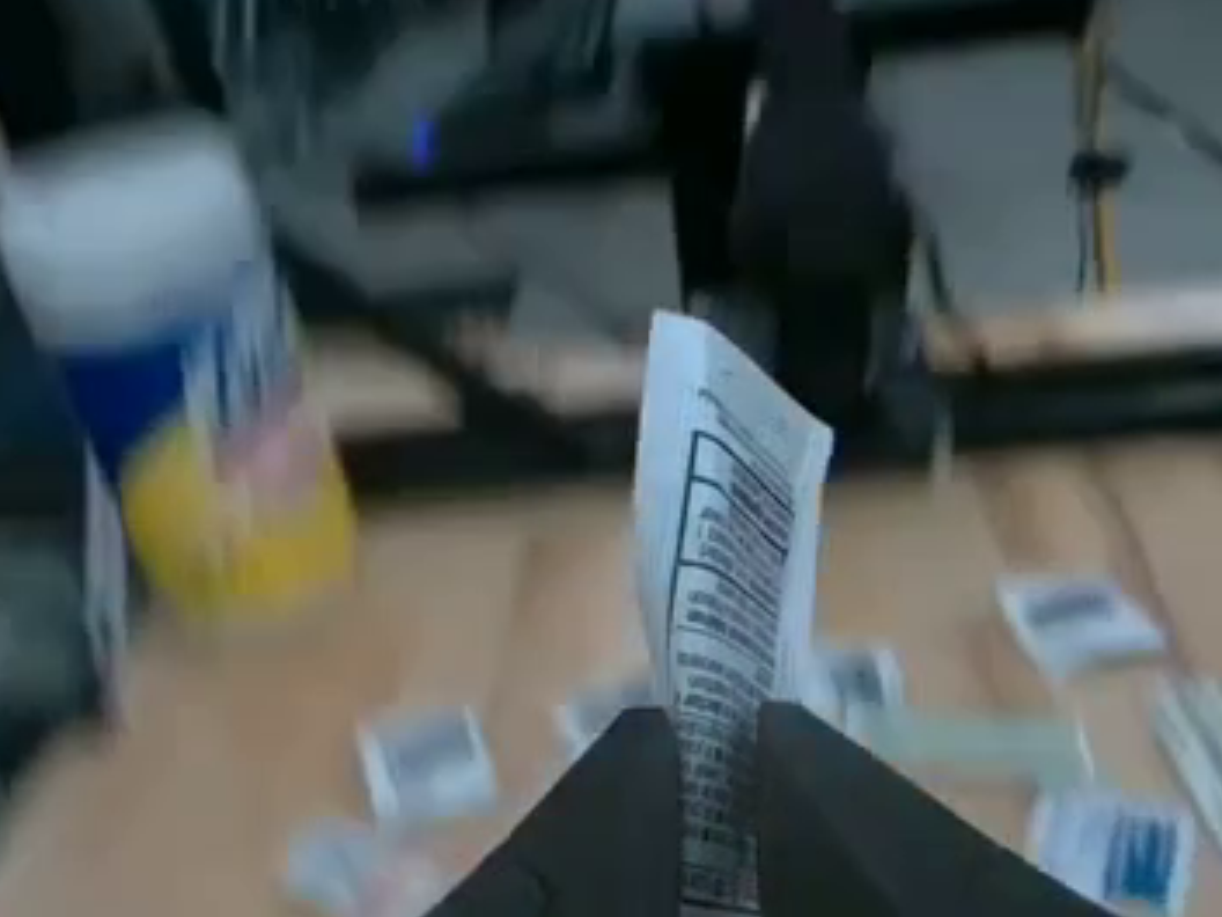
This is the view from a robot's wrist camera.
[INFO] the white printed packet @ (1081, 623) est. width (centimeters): 5
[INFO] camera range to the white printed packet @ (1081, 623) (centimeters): 47
